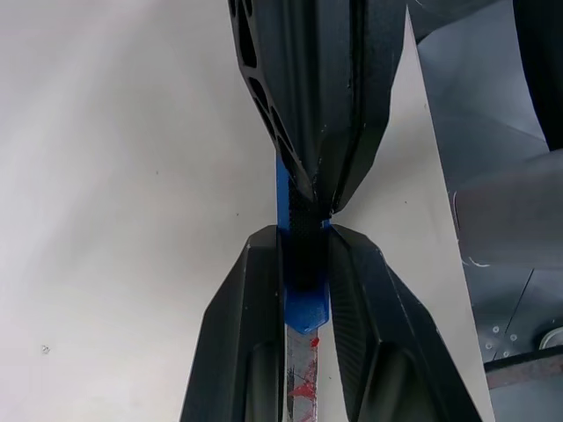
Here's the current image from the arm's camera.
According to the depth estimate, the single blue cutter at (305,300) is 10 centimeters from the camera.
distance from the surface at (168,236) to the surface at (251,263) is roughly 5 centimeters
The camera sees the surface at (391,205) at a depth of 12 centimeters.
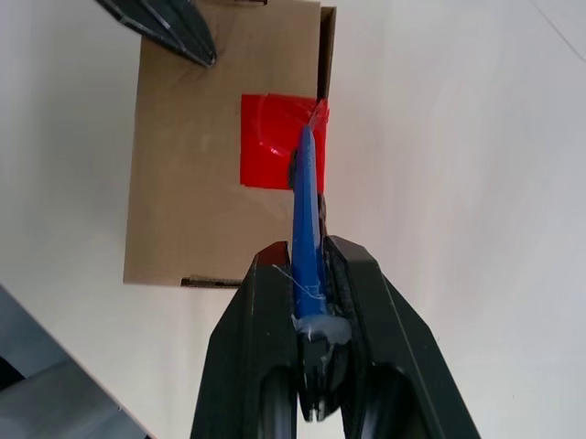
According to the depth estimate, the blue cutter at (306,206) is 9 centimeters from the camera.
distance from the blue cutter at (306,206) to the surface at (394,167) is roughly 16 centimeters
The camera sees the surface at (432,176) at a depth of 23 centimeters.
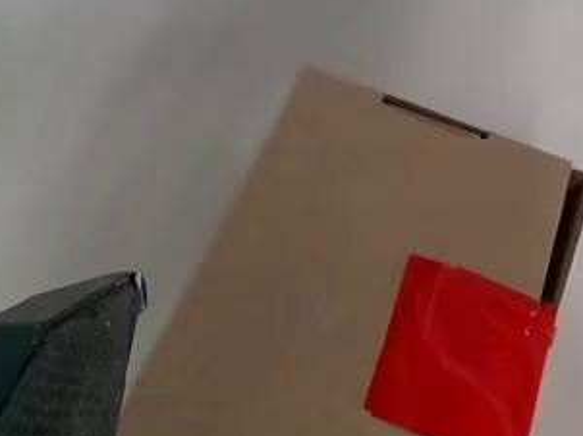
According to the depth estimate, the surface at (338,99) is 22 centimeters from the camera.
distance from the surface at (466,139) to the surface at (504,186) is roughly 2 centimeters
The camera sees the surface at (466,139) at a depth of 22 centimeters.
